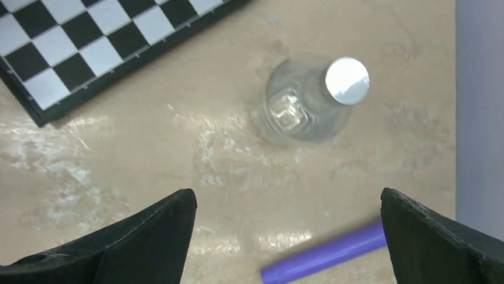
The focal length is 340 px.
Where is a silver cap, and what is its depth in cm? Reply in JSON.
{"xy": [346, 76], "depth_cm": 23.5}
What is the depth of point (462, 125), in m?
0.531
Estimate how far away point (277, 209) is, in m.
0.470
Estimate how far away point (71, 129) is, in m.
0.415
